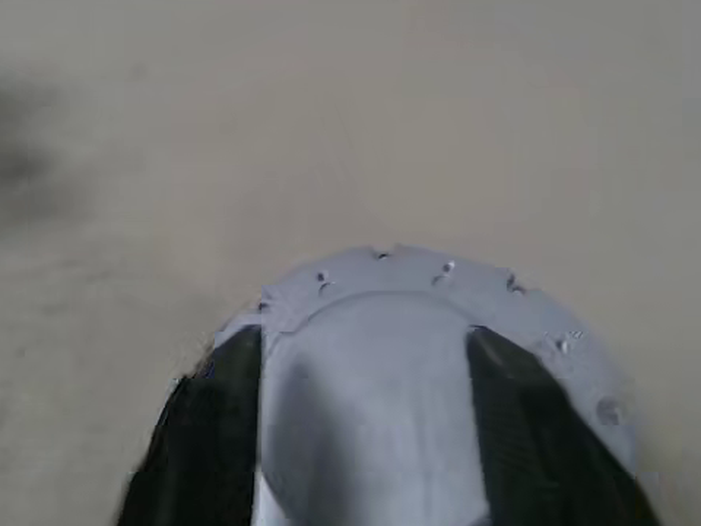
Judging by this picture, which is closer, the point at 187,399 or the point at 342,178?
the point at 187,399

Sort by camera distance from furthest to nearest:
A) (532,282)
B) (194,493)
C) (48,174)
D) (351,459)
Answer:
(48,174) > (532,282) > (351,459) > (194,493)

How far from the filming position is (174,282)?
0.167 m

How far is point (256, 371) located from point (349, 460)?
0.023m

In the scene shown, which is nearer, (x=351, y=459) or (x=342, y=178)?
(x=351, y=459)

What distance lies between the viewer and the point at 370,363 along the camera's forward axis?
0.104m

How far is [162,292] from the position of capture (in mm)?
164

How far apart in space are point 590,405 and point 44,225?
0.565ft

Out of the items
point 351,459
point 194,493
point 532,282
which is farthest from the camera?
point 532,282

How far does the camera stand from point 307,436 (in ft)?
0.325

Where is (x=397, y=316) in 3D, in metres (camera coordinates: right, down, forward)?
(0.009, 0.010, 0.110)

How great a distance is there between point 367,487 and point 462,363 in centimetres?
2.7

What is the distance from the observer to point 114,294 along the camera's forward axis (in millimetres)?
165

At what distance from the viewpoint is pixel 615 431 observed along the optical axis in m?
0.103

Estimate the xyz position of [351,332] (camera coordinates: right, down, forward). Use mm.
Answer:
(0, 13, 108)

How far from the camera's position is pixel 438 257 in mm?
120

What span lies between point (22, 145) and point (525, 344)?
0.208 metres

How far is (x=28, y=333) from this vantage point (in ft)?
0.521

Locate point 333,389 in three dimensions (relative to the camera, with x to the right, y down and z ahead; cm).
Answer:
(-0.3, 2.2, 10.2)

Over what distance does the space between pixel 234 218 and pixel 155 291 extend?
0.114 ft

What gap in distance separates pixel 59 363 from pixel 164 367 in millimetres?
31

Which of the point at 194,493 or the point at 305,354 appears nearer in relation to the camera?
the point at 194,493

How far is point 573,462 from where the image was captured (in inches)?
2.71
